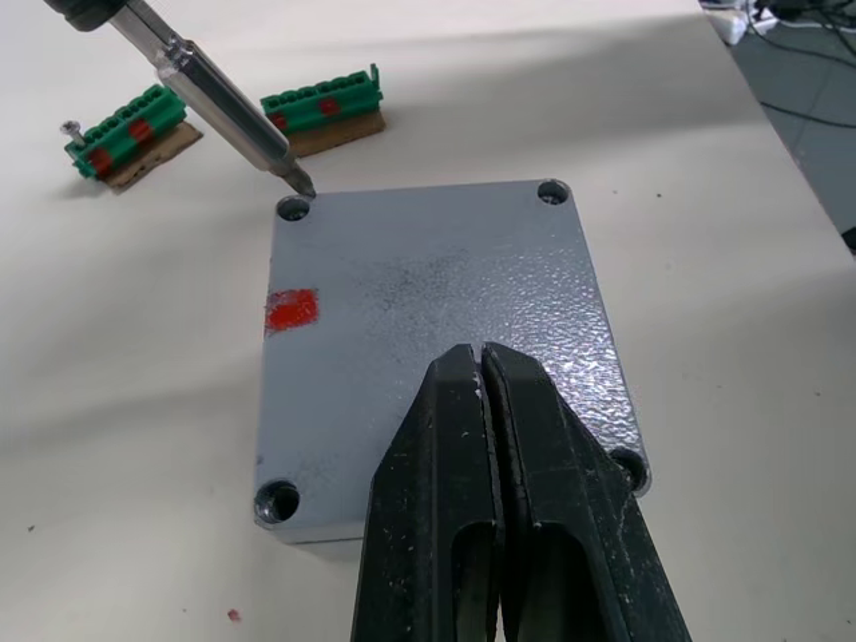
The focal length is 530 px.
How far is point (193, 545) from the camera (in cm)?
12.8
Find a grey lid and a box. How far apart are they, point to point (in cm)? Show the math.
Grey lid: at (428, 286), depth ≈ 10.9 cm
Box: at (314, 534), depth ≈ 8.8 cm
Offset in the image plane ≈ 4.7 cm
Depth offset = 10.9 − 8.8 = 2.1 cm
Distance = √(offset in the image plane² + depth offset²) = √(4.7² + 2.1²) = 5.1 cm
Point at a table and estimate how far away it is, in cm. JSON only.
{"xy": [122, 403], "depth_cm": 14.6}
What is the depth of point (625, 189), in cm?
18.9
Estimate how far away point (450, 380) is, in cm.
8.6
